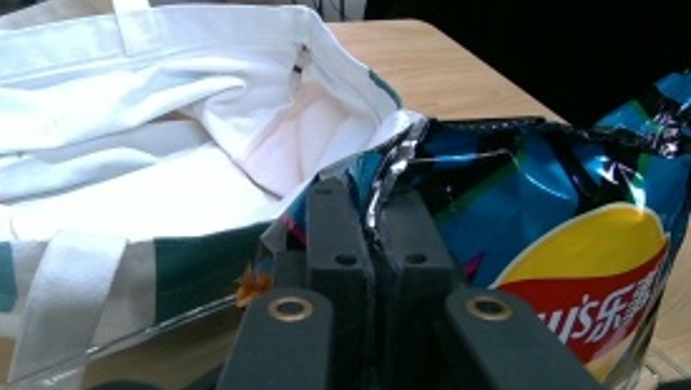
Estimate, in the real 3D scene, the distance from the blue chip bag near (x=574, y=255) to the white tote bag near (x=81, y=127). Answer: roughly 0.317 m
Which of the white tote bag near (x=81, y=127) and the blue chip bag near (x=574, y=255) is the camera farther from? Answer: the white tote bag
Is distance camera to the point at (x=242, y=265) smaller than 0.1 m? Answer: nope
